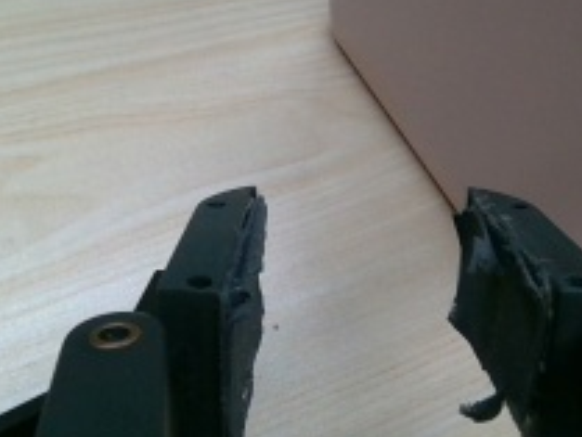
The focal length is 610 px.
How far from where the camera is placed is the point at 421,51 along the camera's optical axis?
173 millimetres

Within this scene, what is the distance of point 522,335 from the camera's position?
8.0 cm

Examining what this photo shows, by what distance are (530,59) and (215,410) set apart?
0.10m

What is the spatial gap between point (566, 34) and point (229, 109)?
0.382 ft

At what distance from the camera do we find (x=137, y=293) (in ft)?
0.53

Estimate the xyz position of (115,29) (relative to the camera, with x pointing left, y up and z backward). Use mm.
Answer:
(64, 69, -222)

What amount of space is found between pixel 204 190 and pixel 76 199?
37 millimetres

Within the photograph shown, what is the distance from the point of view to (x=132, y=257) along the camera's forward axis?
6.65 inches

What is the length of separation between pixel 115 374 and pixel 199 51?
0.17 metres

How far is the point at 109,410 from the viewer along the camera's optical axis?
0.197 ft

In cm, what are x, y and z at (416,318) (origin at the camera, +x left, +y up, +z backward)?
(-3.4, -2.7, -16.4)

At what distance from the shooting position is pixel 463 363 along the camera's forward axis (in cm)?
15.8

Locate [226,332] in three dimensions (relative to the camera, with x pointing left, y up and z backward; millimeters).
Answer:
(8, -14, -76)

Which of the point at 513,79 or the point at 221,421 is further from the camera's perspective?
the point at 513,79

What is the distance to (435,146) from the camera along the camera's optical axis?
0.599 ft

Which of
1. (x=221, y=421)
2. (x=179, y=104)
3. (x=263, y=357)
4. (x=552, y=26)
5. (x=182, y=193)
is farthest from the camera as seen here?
(x=179, y=104)

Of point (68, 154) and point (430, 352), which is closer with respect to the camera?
point (430, 352)

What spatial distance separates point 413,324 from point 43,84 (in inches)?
5.61

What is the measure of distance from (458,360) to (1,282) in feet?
0.40

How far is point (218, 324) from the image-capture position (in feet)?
0.24

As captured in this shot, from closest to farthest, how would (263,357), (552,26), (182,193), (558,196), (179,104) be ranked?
(552,26)
(558,196)
(263,357)
(182,193)
(179,104)

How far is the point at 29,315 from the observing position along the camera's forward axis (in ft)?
0.52
